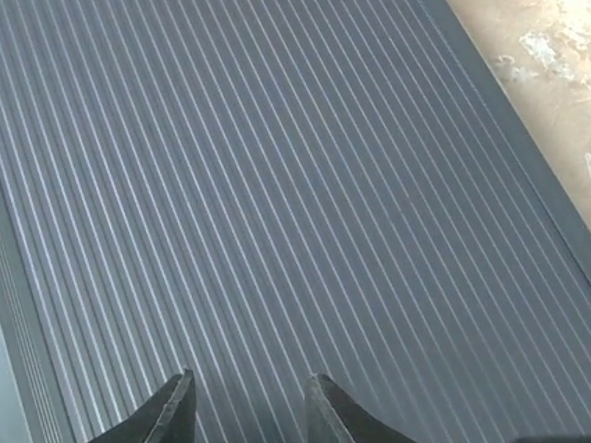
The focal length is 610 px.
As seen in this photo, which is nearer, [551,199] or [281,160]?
[281,160]

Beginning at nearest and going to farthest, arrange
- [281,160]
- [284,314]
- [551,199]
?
[284,314], [281,160], [551,199]

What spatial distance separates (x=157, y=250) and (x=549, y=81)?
226mm

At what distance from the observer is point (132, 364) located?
0.527 feet

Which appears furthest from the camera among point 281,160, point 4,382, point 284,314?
point 281,160

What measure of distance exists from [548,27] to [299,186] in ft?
0.614

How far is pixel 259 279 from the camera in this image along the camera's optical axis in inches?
7.14

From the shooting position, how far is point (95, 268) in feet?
0.553

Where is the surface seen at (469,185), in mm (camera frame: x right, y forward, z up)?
(62, 221, 13)

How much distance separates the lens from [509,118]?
9.61 inches

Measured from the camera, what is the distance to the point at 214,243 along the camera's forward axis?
0.183 metres

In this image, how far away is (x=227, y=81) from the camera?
208 millimetres

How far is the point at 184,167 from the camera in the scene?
0.190 metres

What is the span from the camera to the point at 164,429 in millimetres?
93

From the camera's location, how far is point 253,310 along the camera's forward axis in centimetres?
17.7

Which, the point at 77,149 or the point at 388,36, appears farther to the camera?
the point at 388,36

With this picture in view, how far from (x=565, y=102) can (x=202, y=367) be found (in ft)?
0.759

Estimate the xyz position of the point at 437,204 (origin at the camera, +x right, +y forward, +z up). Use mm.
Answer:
(49, 213, 6)

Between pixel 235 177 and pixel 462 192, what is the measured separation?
3.25 inches

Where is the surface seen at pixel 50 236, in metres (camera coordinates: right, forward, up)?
(-0.071, 0.170, -0.004)

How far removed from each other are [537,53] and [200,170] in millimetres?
205

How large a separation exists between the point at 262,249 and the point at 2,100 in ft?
0.308

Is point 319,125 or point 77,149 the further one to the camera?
point 319,125
